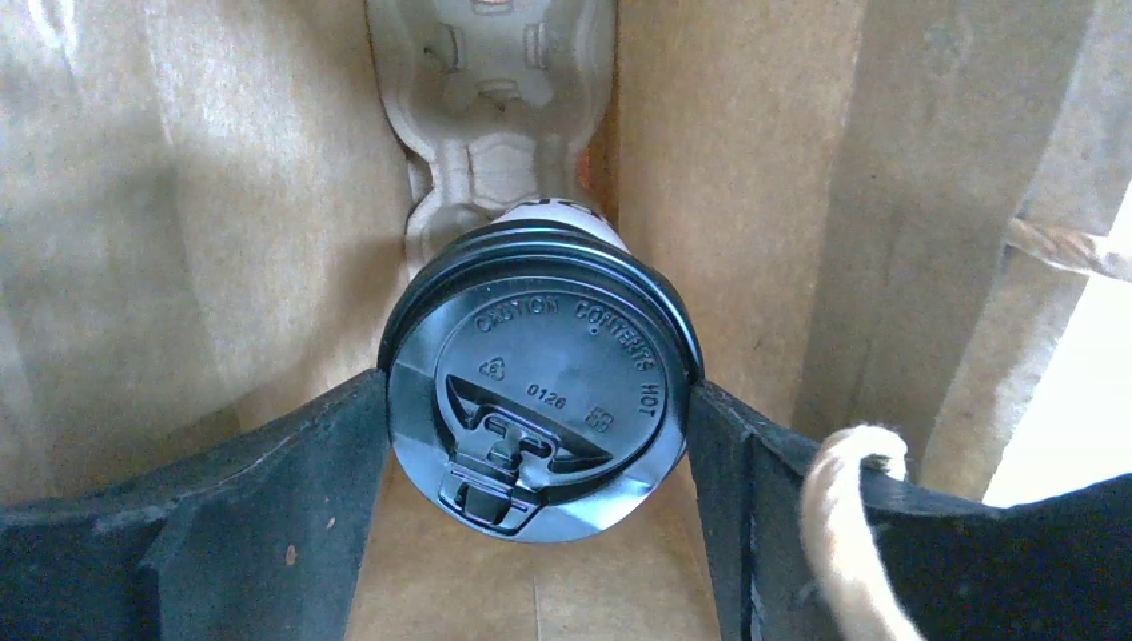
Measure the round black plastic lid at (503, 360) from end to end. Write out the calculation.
Physical span ~ 7.9 cm
Opposite edges: (405, 295), (669, 471)
Apparent span = sqrt((669 - 405)**2 + (471 - 295)**2) = 317 px
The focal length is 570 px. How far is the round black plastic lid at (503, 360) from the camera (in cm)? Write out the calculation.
Depth = focal length * physical span / apparent span = 570 * 7.9 / 317 = 14.2 cm
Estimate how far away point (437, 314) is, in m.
0.135
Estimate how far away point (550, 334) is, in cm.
13.6
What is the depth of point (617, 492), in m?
0.147
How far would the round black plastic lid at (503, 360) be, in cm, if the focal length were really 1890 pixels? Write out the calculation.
Depth = focal length * physical span / apparent span = 1890 * 7.9 / 317 = 47.1 cm
